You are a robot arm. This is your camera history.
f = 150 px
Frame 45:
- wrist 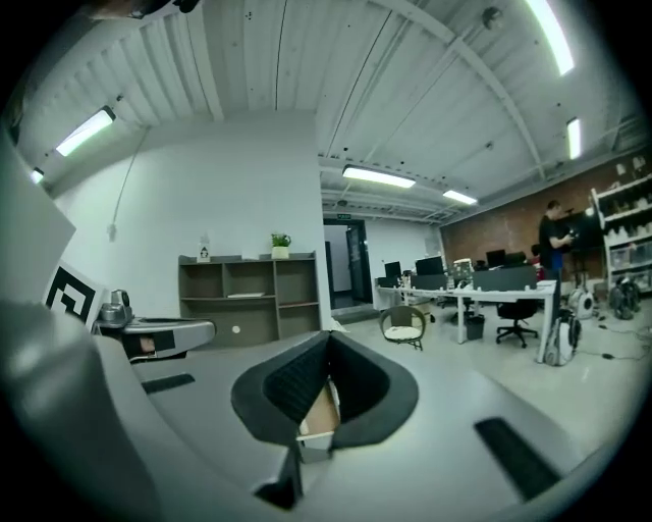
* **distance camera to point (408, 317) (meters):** 1.64
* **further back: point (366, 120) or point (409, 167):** point (409, 167)
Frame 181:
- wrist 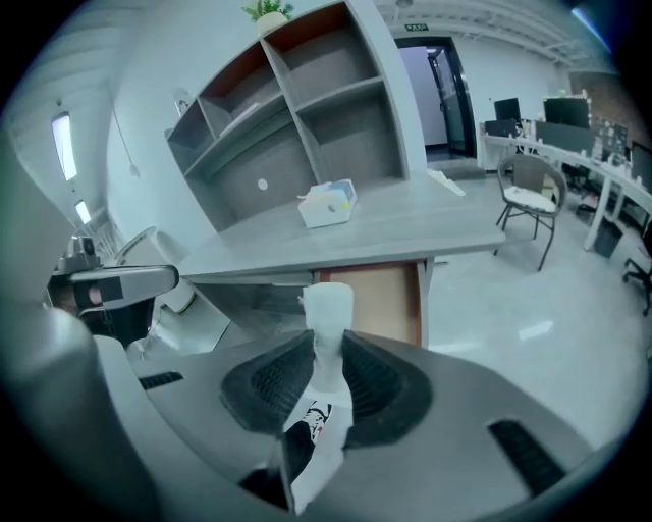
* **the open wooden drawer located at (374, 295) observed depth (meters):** 0.27
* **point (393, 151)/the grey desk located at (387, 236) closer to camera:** grey desk located at (387, 236)
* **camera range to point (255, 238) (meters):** 0.35
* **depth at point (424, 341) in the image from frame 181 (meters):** 0.18
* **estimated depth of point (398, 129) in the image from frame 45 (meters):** 1.44
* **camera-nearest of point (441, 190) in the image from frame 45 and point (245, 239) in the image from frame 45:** point (245, 239) in the image from frame 45
